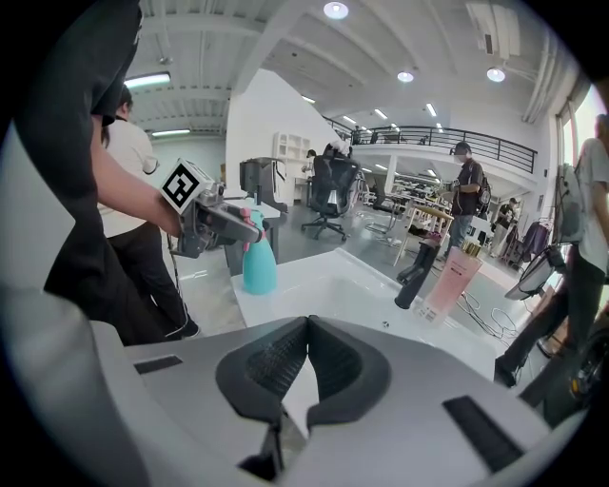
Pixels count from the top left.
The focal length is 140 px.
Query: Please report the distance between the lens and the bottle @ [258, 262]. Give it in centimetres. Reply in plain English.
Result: In camera coordinates, the bottle @ [258, 262] has a depth of 30.2cm.
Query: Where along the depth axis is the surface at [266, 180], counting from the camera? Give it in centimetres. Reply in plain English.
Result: Seen from the camera, the surface at [266, 180] lies at a depth of 247.0cm.
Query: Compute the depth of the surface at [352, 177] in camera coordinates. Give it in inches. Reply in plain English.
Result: Along the camera's viewing axis, the surface at [352, 177] is 62.3in out.
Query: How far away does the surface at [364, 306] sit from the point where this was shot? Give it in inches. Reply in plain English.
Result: The surface at [364, 306] has a depth from the camera of 13.5in.
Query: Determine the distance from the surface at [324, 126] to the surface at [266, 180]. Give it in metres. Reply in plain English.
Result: In the real scene, the surface at [324, 126] and the surface at [266, 180] are separated by 3.243m, point to point.
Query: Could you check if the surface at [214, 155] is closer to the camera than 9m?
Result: yep
